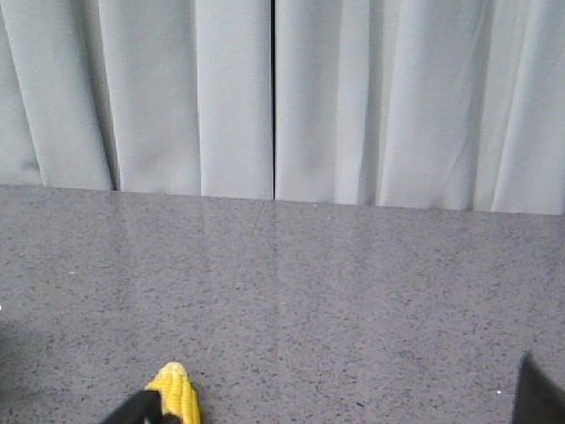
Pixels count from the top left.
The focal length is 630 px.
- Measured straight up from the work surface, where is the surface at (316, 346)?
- 0.0in
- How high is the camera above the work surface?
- 12.5in
